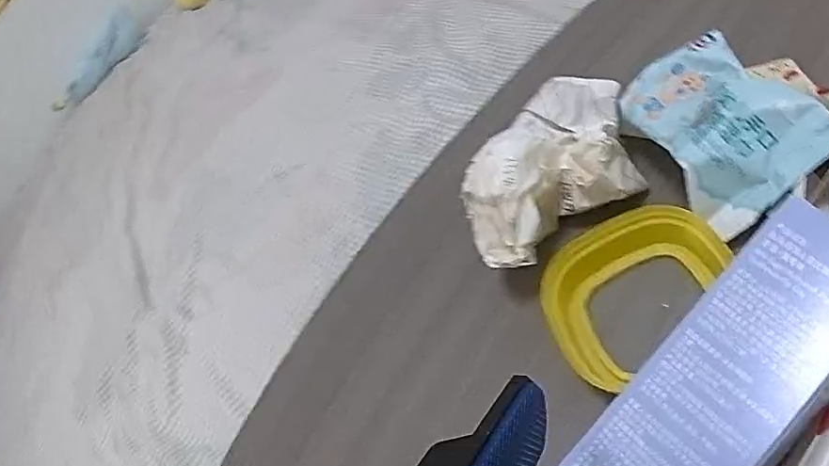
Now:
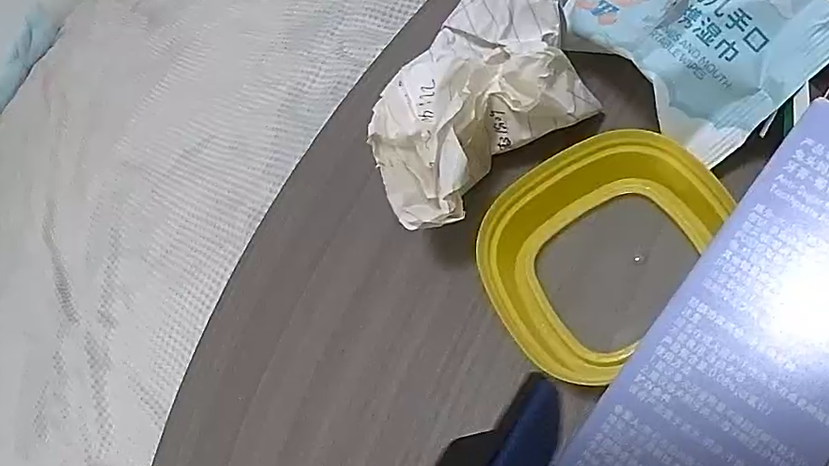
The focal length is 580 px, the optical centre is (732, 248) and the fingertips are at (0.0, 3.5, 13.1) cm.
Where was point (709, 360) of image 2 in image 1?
[696, 372]
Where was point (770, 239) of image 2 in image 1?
[745, 293]
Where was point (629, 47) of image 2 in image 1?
[668, 140]
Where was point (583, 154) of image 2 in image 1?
[630, 222]
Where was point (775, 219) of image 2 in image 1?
[751, 279]
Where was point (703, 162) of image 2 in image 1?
[720, 235]
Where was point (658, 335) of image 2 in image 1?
[663, 353]
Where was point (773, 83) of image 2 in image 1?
[777, 175]
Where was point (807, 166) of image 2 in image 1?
[777, 243]
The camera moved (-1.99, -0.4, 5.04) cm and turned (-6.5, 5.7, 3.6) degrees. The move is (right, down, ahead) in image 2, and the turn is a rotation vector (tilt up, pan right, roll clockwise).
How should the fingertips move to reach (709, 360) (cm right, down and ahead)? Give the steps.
Match in image 1: (696, 372)
Lens distortion: small
Without the rotation = (696, 372) rotated by (6.5, -5.7, -3.6) degrees = (644, 309)
Disparity in x = 644 - 709 = -65 px
Pixels from centre = 644 - 732 = -88 px
Depth = (focal length × move right - pixels from centre × move ahead) / disparity = (580 × (-1.99) - (-88) × 5.04) / (-65) = (-1154.2 - (-443.52)) / (-65) = -710.68 / (-65) = 10.9 cm
Right of the camera = (x - centre x) × depth / focal length = (709 - 732) × 10.9 / 580 = -0.4 cm
Down from the camera = (y - centre y) × depth / focal length = (360 - 248) × 10.9 / 580 = 2.1 cm
Offset = (right, down, depth) - fingertips = (-0.4, 2.1, 10.9) - (0.0, 3.5, 13.1) = (-0.4, -1.4, -2.2) cm
Between the fingers? no
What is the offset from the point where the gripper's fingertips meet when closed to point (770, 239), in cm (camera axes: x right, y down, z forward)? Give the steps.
Match in image 1: (745, 293)
Lens distortion: small
Without the rotation = (745, 293) rotated by (6.5, -5.7, -3.6) degrees = (688, 228)
Disparity in x = 688 - 770 = -82 px
Pixels from centre = 688 - 732 = -44 px
Depth = (focal length × move right - pixels from centre × move ahead) / disparity = (580 × (-1.99) - (-44) × 5.04) / (-82) = (-1154.2 - (-221.76)) / (-82) = -932.44 / (-82) = 11.4 cm
Right of the camera = (x - centre x) × depth / focal length = (770 - 732) × 11.4 / 580 = 0.7 cm
Down from the camera = (y - centre y) × depth / focal length = (239 - 248) × 11.4 / 580 = -0.2 cm
Offset = (right, down, depth) - fingertips = (0.7, -0.2, 11.4) - (0.0, 3.5, 13.1) = (0.7, -3.7, -1.7) cm
Between the fingers? no
